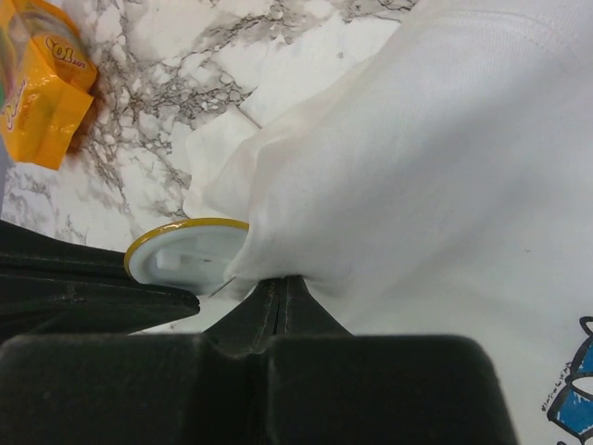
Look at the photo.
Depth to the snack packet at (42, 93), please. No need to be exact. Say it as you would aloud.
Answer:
fifteen inches
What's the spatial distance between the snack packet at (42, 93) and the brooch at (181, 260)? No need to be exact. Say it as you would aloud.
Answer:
fifteen inches
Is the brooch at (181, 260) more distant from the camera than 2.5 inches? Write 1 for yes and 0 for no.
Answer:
1
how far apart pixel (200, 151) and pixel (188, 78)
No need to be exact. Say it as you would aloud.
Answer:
three inches
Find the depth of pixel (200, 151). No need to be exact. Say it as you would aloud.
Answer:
twelve inches
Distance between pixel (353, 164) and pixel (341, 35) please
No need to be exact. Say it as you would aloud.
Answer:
five inches
